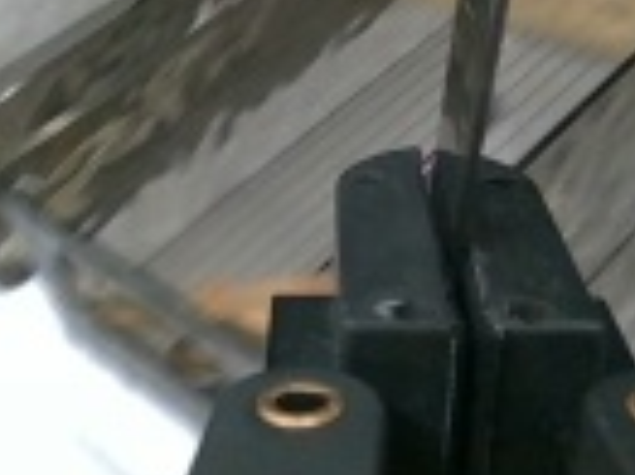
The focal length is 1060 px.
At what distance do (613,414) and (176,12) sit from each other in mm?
377

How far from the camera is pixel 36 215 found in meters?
0.326

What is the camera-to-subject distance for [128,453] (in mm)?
348

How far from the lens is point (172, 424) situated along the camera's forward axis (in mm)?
353

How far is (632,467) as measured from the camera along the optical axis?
0.215 ft

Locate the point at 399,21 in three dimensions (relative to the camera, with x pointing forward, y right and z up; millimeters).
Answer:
(480, 38, 100)

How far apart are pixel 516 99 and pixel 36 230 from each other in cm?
21.5

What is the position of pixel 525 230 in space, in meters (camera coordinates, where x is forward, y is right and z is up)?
(0.093, 0.018, 0.001)

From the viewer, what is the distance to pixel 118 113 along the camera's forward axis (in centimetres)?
38.1

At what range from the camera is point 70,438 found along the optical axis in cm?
35.8

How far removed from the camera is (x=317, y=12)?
1.436 feet

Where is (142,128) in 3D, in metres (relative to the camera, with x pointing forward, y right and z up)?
(0.391, -0.065, 0.041)

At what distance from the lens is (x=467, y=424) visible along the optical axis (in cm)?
8.4

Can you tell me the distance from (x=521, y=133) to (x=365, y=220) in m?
0.341

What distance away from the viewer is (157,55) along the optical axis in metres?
0.388
